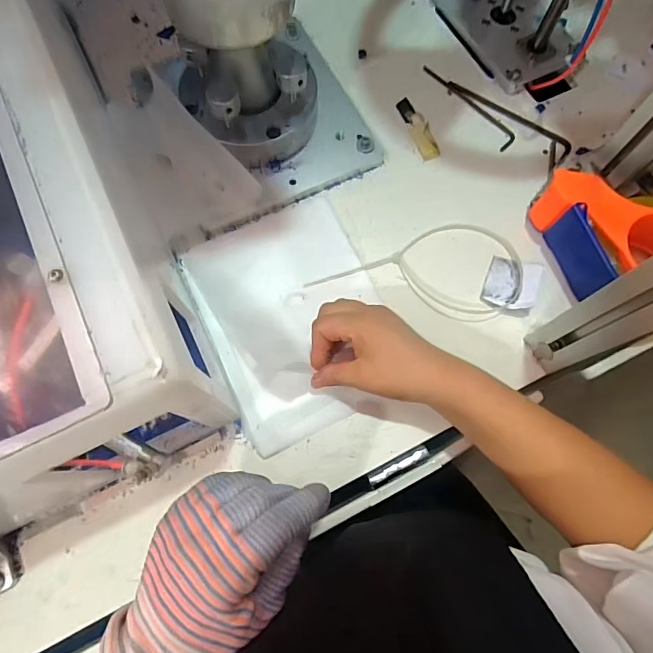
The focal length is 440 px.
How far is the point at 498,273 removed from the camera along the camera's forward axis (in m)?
0.437

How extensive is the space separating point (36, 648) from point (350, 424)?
0.990ft

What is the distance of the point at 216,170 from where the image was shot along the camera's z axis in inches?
18.18

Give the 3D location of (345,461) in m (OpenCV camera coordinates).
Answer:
(0.017, 0.119, 0.385)

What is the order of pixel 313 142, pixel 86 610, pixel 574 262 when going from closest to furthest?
pixel 86 610 → pixel 574 262 → pixel 313 142

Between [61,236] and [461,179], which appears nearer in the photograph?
[61,236]

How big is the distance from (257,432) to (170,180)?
266 mm

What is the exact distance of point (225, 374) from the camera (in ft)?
1.307

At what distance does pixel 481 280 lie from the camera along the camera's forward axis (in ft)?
1.429

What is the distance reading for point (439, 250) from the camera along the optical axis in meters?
0.447

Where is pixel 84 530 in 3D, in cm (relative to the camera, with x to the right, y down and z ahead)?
(-20.3, 17.2, 36.6)

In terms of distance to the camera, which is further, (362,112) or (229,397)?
(362,112)

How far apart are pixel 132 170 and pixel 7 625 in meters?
0.403

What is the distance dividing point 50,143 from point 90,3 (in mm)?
427

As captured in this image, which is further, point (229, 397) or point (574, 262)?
point (574, 262)

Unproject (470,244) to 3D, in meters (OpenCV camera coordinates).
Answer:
(0.149, -0.085, 0.450)

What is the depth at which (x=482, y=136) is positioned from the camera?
1.607 feet

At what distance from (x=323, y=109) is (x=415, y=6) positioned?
21.3cm

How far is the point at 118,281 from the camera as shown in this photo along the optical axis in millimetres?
230

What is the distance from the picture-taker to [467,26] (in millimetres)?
537

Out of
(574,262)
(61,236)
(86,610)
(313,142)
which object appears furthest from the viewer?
(313,142)

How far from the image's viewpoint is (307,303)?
1.402ft

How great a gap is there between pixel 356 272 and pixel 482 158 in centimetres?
20.0
